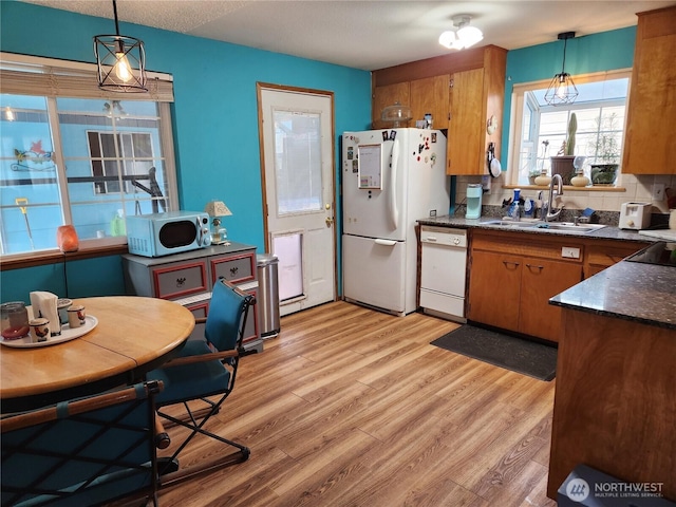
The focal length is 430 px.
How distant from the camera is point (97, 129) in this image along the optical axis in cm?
298

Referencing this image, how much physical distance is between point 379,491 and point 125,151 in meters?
2.75

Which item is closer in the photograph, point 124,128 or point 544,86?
point 124,128

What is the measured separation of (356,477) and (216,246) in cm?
196

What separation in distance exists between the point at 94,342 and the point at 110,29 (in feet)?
7.37

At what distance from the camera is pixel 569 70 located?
11.5 feet

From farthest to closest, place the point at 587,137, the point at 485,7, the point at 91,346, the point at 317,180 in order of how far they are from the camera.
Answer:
1. the point at 317,180
2. the point at 587,137
3. the point at 485,7
4. the point at 91,346

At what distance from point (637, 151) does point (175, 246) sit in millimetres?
3260

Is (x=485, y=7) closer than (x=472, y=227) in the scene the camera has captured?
Yes

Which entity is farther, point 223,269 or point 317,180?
point 317,180

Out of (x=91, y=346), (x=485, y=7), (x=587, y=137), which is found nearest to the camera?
(x=91, y=346)

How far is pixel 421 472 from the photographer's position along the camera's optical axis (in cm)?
203

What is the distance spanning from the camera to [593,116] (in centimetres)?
356

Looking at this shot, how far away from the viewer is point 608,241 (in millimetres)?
2904

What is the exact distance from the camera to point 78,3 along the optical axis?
100 inches

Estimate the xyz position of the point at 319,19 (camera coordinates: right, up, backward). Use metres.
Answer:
(-0.13, 1.59, -2.93)

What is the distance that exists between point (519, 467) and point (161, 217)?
8.42 feet

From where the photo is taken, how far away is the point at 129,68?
191 cm

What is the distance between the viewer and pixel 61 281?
279cm

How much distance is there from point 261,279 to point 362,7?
204cm

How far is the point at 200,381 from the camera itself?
76.5 inches

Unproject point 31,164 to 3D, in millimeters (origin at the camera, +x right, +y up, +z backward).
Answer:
(-1944, 566, -2736)

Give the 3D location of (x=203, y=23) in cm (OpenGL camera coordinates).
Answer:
(-92, 157, -296)
